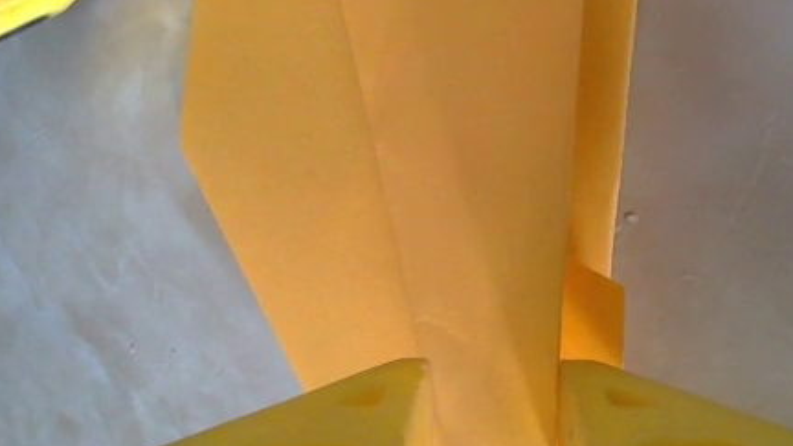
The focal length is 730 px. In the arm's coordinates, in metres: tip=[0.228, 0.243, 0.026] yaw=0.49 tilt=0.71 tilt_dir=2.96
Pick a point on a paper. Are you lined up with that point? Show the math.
Paper: pixel (388, 59)
Spot straight below the gripper: (553, 361)
Gap right in the image ≈ -0.030 m
Gap up in the image ≈ 0.046 m
Image right, in the arm's axes = (cos(yaw), sin(yaw)) = (cos(0.49), sin(0.49)) = (0.882, 0.471)
Image up, in the arm's axes = (-sin(yaw), cos(yaw)) = (-0.471, 0.882)
Move = gap right × image right + gap up × image up = -0.030 × (0.882, 0.471) + 0.046 × (-0.471, 0.882) = (-0.048, 0.026) m
Goal = tip + move = (0.228, 0.243) + (-0.048, 0.026) = (0.180, 0.269) m
Distance to move = √((-0.048)² + 0.026²) = 0.055 m
Lined up (within 0.02 m)? 0.055 ≥ 0.02, so no
